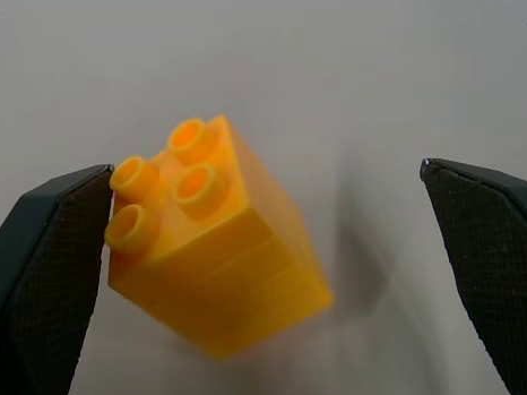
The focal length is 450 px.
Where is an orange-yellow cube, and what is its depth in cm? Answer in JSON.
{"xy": [215, 249], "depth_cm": 8.5}
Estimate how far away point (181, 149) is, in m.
0.096
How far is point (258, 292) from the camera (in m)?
0.095
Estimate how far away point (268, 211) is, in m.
0.091
